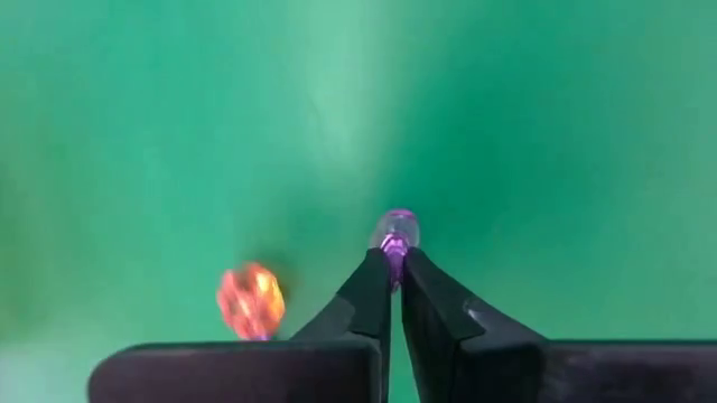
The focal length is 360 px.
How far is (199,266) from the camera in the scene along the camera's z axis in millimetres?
122

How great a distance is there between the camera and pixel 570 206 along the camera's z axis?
10.5 centimetres

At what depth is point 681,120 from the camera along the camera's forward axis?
0.320 feet

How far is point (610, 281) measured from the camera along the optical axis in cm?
10.6

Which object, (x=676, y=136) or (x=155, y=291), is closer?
(x=676, y=136)

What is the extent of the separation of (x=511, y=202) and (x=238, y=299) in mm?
90

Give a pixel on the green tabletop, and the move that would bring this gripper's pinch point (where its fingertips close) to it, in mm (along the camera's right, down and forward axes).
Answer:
(538, 123), offset (40, -42, -8)

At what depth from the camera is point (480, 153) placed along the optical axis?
4.14 inches

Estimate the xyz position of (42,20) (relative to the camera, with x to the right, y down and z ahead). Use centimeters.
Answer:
(-9.7, -5.6, 10.9)

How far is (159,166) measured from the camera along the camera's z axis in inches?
4.51

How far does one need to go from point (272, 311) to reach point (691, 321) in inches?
4.97

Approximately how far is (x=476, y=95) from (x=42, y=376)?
182 mm

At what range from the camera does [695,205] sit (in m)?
0.102

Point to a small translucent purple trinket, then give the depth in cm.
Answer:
(394,233), 10.5 cm

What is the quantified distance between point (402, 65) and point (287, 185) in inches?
1.92

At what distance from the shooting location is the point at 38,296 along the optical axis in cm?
12.4

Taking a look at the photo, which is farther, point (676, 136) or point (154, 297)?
point (154, 297)

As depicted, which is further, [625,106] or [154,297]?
[154,297]

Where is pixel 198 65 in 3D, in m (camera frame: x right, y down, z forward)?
(-0.049, -0.041, 0.108)
